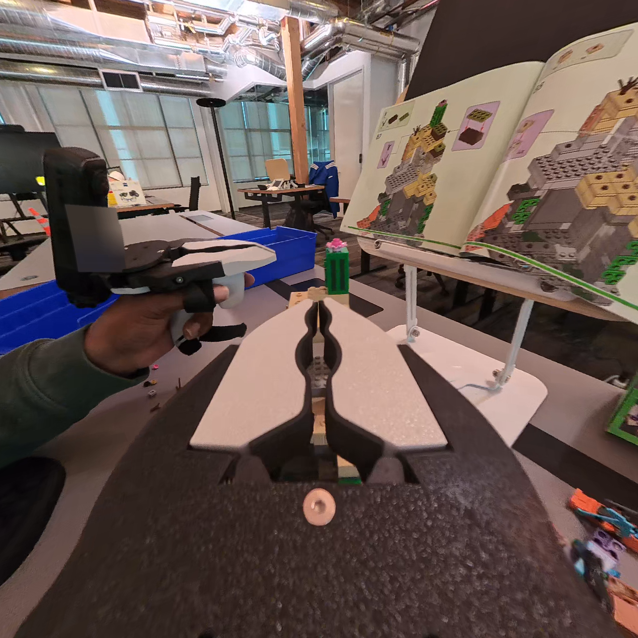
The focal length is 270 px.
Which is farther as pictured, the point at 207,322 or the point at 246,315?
the point at 246,315

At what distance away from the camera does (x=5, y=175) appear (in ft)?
13.744

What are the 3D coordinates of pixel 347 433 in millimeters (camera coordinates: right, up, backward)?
(7, -30, -69)

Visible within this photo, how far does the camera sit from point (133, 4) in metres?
3.907

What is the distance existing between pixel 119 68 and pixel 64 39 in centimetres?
127.3

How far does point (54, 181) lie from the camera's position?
0.608 ft

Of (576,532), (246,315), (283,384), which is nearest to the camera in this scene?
(283,384)

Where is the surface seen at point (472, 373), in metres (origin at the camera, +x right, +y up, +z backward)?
(0.209, -0.075, -0.365)

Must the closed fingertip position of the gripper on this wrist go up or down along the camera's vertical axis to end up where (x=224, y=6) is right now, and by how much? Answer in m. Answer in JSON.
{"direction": "up", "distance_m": 3.446}

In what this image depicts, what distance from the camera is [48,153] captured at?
18.0 centimetres

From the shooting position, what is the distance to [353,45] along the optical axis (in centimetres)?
371.5

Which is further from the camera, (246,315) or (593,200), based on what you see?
(246,315)

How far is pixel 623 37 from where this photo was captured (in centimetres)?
18.7

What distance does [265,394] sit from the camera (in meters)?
0.077

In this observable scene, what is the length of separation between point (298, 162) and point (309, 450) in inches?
194.36

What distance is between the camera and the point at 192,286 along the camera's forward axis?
9.21 inches

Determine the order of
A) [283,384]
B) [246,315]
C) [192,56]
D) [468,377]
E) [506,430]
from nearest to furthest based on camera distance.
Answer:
[283,384]
[506,430]
[468,377]
[246,315]
[192,56]

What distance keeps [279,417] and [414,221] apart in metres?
0.309

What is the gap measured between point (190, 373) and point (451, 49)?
0.536m

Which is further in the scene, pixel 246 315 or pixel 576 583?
pixel 246 315

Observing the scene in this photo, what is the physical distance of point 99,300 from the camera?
24.4cm

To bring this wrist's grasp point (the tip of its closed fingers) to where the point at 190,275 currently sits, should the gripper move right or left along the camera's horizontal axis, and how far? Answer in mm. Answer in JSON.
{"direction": "left", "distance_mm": 107}

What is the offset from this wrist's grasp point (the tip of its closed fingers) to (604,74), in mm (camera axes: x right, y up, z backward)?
(203, 166, -46)

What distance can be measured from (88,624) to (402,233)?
1.157ft

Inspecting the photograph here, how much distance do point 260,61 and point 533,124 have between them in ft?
19.902

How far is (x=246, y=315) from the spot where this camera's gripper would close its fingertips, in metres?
0.446

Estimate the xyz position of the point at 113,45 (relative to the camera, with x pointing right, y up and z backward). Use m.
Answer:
(-3.218, 4.286, -4.198)
